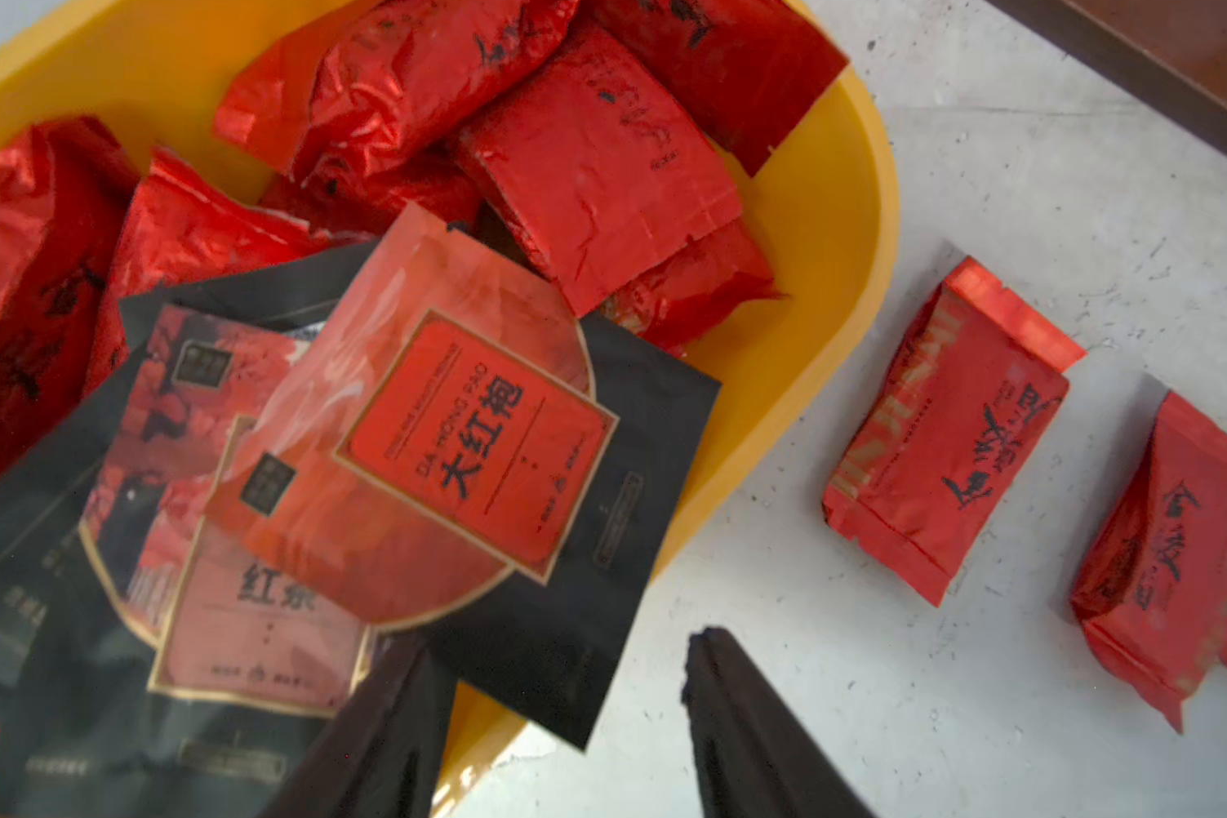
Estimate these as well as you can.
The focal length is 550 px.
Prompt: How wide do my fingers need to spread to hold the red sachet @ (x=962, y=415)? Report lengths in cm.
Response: Looks like 5 cm.

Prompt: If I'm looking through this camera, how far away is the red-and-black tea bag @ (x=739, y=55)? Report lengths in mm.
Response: Maybe 145 mm.

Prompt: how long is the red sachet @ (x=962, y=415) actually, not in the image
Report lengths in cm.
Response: Around 10 cm long.

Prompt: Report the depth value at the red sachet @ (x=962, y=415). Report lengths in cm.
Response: Its depth is about 19 cm.

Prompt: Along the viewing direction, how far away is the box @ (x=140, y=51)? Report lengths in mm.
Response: It's about 121 mm away.

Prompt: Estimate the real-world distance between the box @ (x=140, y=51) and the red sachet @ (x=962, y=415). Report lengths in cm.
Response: It's about 26 cm.

